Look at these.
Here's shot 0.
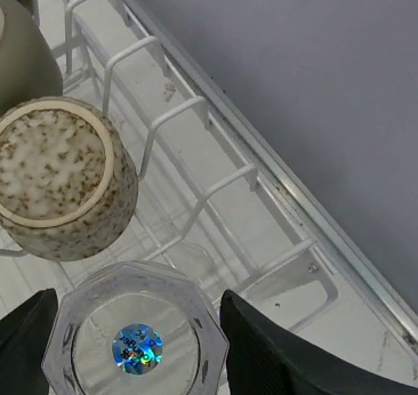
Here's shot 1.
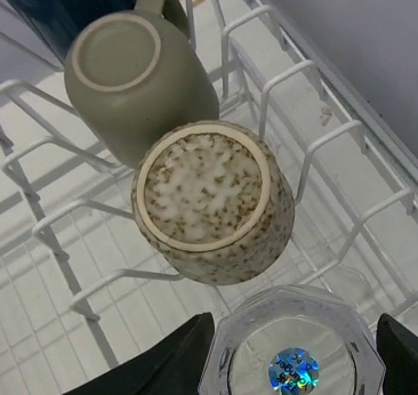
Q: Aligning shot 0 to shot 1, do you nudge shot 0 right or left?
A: Right.
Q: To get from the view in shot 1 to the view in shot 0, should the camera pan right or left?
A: Right.
